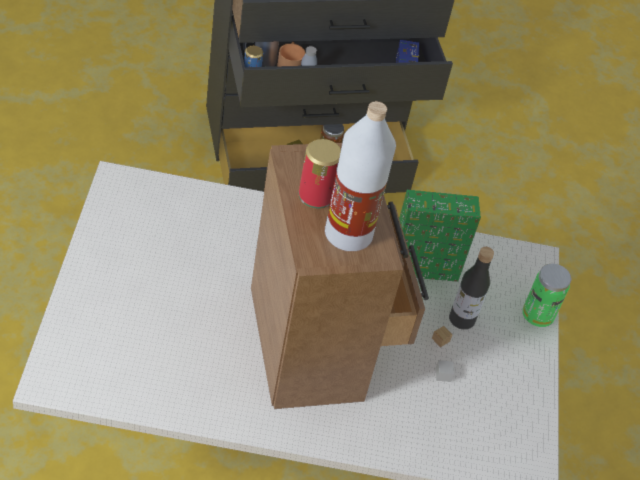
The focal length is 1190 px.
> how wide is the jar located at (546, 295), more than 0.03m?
yep
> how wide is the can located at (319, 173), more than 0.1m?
nope
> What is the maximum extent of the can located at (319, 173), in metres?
about 0.13m
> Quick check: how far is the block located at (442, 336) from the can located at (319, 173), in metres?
about 0.60m
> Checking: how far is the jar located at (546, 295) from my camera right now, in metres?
about 2.54m
